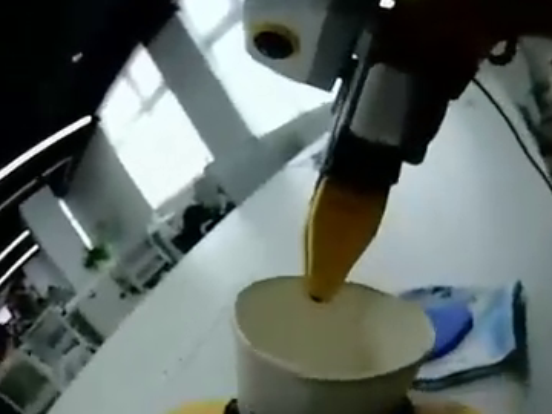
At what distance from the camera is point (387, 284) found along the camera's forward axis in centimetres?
39.6

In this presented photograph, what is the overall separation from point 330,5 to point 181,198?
4031 millimetres

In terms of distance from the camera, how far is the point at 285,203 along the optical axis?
1048 mm

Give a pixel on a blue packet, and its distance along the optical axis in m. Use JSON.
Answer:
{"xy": [460, 328], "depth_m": 0.250}

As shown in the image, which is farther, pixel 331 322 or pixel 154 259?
pixel 154 259

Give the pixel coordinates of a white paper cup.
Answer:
[330, 344]

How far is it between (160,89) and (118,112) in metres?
0.925

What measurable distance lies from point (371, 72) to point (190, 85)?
10.810 ft

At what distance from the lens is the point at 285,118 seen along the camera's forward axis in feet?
9.084

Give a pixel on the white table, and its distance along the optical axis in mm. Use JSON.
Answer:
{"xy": [476, 206], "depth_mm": 430}

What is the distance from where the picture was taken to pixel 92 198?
5082 mm

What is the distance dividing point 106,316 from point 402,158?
3263 mm

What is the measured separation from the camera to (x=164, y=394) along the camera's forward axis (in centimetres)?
45.2

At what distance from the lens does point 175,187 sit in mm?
3944

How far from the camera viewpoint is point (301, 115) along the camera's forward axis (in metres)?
2.679

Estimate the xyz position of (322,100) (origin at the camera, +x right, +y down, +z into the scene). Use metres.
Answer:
(0.357, -0.868, 2.518)

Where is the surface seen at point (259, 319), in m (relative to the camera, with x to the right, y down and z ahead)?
(-0.006, 0.038, 0.106)

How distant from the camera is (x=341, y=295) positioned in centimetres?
12.8

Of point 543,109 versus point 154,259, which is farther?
point 154,259

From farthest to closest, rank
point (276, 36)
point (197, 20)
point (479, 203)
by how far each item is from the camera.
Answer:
1. point (197, 20)
2. point (479, 203)
3. point (276, 36)
